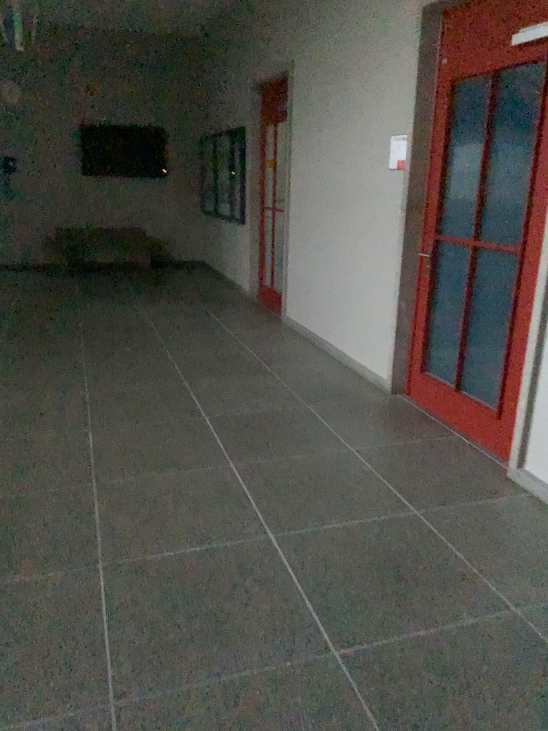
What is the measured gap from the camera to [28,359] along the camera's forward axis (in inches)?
185

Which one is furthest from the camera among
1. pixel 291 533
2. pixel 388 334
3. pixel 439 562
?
pixel 388 334

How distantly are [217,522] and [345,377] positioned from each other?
2.20m

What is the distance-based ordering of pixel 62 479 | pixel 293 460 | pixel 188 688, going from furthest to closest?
pixel 293 460 > pixel 62 479 > pixel 188 688

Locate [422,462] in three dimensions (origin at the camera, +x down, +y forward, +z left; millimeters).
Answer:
(558, 3215, -794)

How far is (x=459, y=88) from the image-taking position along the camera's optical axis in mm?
3400

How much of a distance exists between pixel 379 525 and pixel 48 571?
4.44 ft

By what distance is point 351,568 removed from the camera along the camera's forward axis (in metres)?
2.33

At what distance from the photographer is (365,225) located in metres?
4.40

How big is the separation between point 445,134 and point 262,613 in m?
2.85

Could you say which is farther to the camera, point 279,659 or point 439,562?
point 439,562

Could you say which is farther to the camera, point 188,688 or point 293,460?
point 293,460

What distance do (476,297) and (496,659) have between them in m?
2.01

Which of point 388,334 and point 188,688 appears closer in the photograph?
point 188,688

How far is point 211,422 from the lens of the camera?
365 cm

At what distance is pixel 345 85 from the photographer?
459 cm

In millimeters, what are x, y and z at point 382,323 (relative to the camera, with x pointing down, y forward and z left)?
(-244, 4258, -771)

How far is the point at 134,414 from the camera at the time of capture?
3.74m

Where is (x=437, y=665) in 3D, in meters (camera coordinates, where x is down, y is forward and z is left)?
(0.95, 1.87, -0.51)

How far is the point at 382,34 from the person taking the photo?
4020 mm

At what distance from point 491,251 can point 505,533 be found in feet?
4.83

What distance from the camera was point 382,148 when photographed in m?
4.09

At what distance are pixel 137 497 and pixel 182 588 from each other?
0.70 meters
